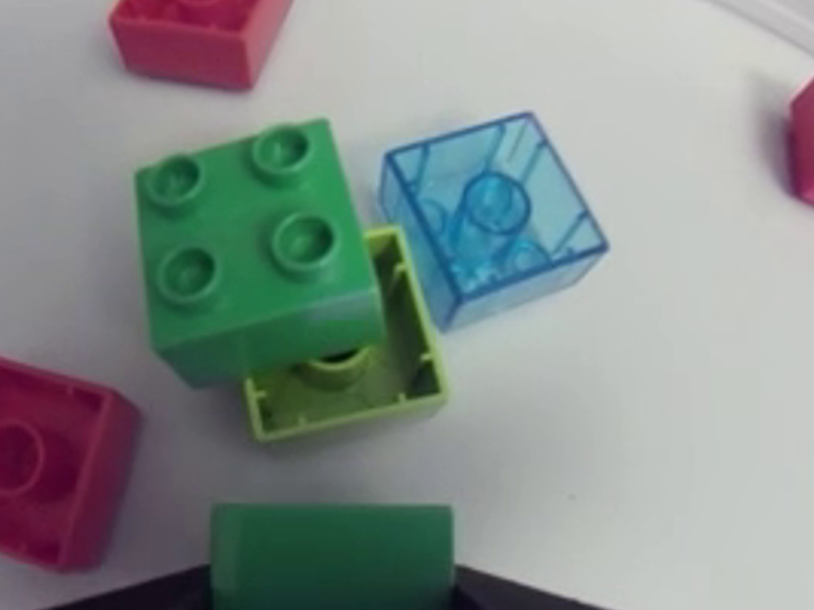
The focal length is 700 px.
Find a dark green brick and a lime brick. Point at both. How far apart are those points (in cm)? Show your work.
Dark green brick: at (330, 568), depth ≈ 9.5 cm
Lime brick: at (379, 388), depth ≈ 11.5 cm
Difference in the image plane ≈ 2.7 cm
Depth difference = 11.5 - 9.5 = 2.0 cm
Straight-line distance = √(difference in the image plane² + depth difference²) = √(2.7² + 2.0²) = 3.4 cm
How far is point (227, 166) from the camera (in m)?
0.098
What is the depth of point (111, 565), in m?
0.123
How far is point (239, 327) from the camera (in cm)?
9.1
